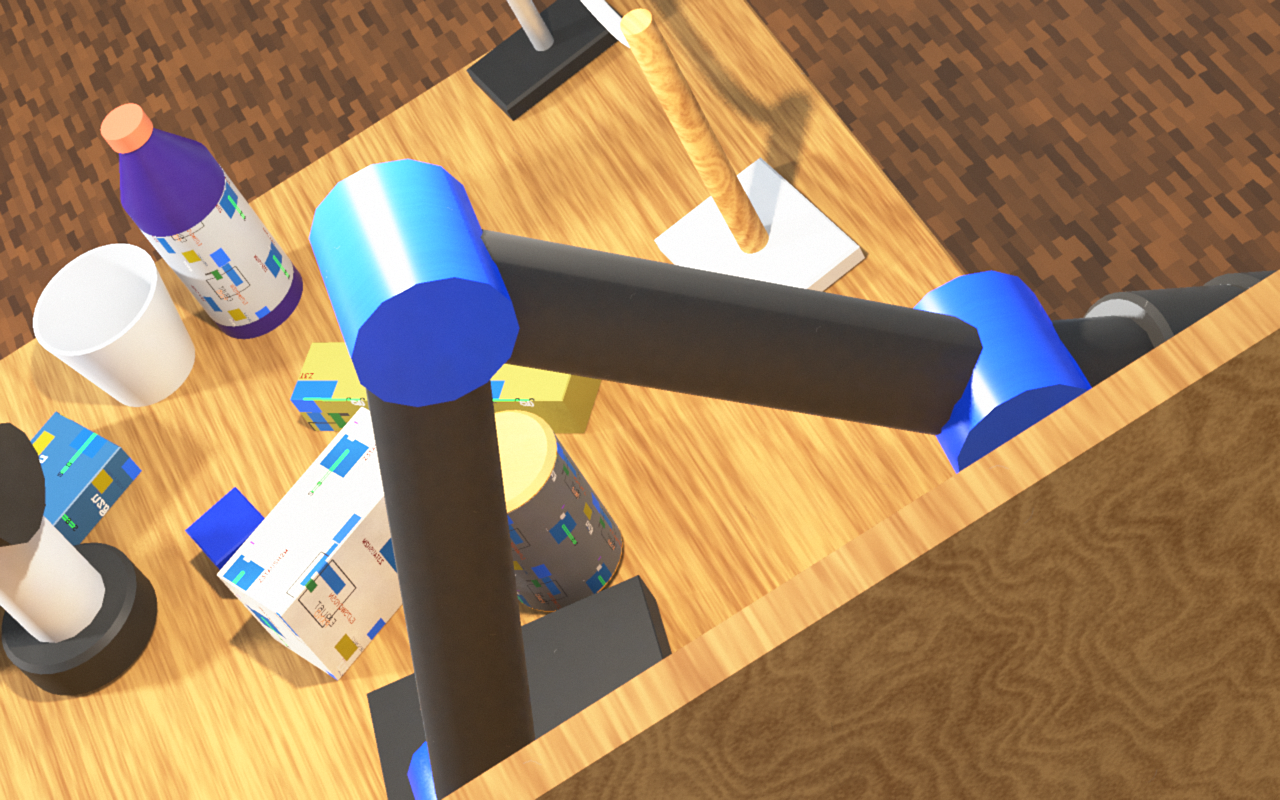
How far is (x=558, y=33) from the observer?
6.278 ft

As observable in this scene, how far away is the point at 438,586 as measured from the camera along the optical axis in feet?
3.915

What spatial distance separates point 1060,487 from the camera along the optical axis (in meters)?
0.894

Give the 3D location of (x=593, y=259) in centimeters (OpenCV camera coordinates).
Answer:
(-1.9, -5.6, 110.8)

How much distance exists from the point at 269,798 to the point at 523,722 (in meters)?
0.397

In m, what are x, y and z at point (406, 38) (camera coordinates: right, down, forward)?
(-0.261, -0.404, 3.098)

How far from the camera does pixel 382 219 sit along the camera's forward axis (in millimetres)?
1077

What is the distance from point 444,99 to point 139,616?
0.441 meters

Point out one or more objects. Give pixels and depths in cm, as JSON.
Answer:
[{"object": "can", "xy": [552, 517], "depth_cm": 157.3}, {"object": "bottle", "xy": [202, 226], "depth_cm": 178.8}]

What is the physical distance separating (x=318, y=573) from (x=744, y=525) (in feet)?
0.823

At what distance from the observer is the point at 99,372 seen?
5.995ft

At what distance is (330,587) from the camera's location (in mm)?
1634

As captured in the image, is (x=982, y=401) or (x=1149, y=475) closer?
(x=1149, y=475)

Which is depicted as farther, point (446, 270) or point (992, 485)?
point (446, 270)

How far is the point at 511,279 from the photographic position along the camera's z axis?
42.79 inches

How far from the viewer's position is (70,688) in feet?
5.672

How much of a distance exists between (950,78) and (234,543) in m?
1.253

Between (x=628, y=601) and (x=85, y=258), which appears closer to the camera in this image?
(x=628, y=601)
